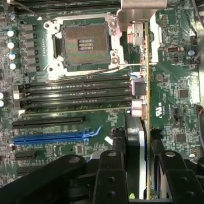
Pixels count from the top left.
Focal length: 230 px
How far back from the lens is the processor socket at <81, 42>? 11.4 in
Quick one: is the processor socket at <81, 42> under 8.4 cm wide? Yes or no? Yes
